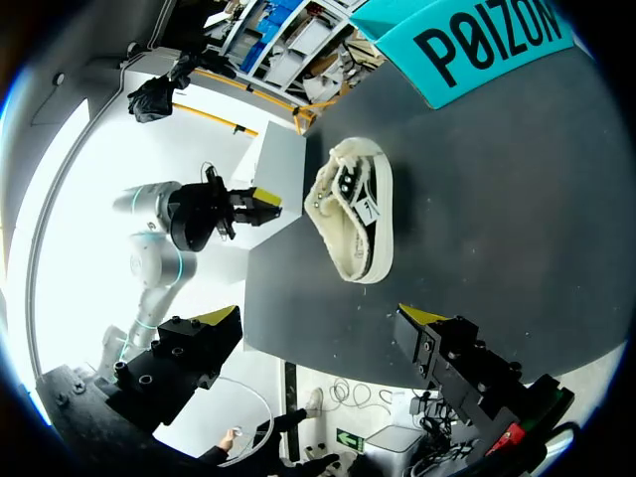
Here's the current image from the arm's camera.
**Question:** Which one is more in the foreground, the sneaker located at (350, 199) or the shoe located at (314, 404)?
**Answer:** sneaker

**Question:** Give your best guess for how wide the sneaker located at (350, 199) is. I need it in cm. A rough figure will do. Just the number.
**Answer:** 12

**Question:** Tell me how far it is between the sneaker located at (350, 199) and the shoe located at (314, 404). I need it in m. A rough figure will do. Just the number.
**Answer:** 1.70

